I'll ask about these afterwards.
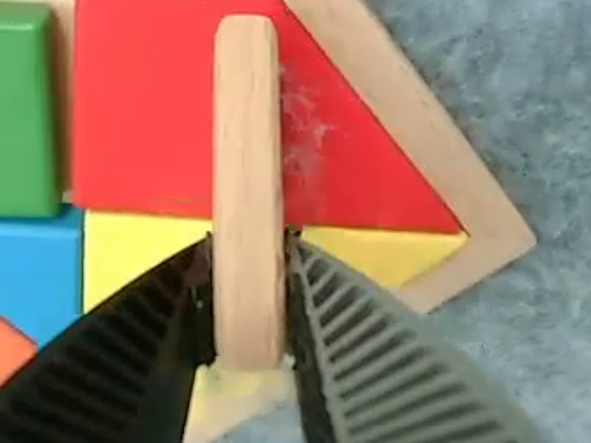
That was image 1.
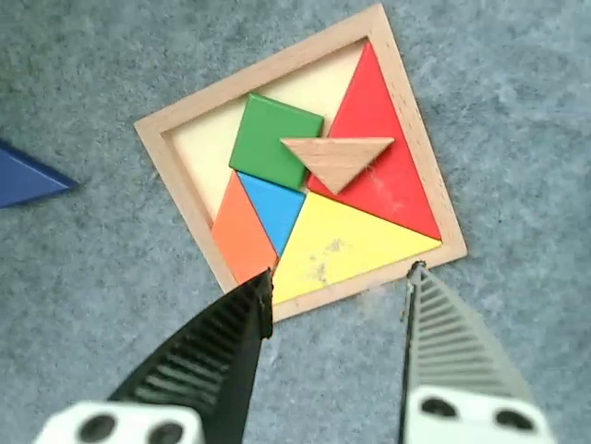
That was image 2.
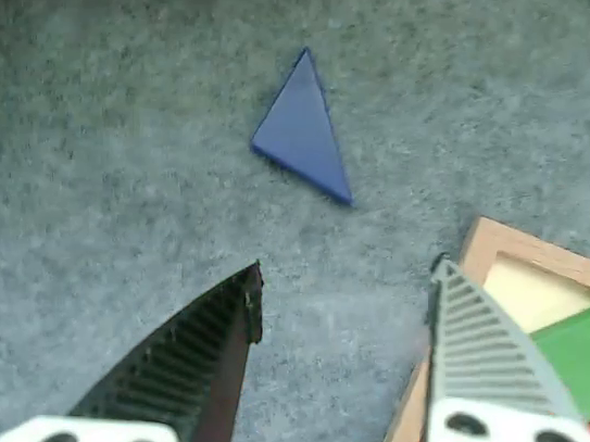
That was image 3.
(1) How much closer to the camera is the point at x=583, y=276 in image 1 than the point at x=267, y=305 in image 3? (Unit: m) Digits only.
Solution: 0.035
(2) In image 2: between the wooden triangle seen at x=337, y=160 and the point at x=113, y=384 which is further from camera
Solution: point at x=113, y=384
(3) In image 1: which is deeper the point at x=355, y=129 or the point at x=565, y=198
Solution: point at x=565, y=198
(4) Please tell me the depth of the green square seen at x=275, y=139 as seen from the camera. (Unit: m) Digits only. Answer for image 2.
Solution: 0.188
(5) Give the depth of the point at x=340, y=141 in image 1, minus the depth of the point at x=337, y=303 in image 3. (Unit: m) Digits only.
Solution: -0.068
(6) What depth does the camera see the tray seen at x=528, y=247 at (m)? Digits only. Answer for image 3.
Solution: 0.185
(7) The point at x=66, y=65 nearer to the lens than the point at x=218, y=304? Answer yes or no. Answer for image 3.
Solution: no
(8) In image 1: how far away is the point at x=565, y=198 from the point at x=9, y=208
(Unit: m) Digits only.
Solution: 0.102
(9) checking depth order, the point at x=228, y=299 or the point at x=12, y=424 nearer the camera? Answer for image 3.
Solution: point at x=228, y=299
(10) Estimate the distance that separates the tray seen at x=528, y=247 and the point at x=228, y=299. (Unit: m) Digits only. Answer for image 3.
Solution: 0.124
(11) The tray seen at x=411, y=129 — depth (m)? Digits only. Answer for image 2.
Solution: 0.182
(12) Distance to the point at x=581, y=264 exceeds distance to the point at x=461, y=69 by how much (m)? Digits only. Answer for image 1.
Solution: 0.027
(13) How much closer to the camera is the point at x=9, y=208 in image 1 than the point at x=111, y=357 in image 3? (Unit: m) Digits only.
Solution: 0.075
